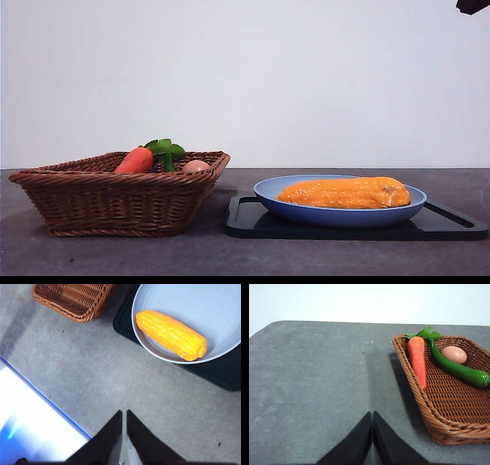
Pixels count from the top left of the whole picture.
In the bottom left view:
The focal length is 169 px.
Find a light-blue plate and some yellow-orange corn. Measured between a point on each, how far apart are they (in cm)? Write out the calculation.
Light-blue plate: pixel (211, 306), depth ≈ 29.1 cm
Yellow-orange corn: pixel (171, 334), depth ≈ 26.7 cm
Difference across the image ≈ 9.1 cm
Depth difference = 29.1 - 26.7 = 2.4 cm
Straight-line distance = √(difference across the image² + depth difference²) = √(9.1² + 2.4²) = 9.4 cm
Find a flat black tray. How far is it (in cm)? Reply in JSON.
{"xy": [226, 372], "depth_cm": 26.8}
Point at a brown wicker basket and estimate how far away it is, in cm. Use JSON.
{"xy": [73, 297], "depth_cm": 41.1}
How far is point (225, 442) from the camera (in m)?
0.255
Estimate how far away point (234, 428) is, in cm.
25.4
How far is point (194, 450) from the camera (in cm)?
26.9
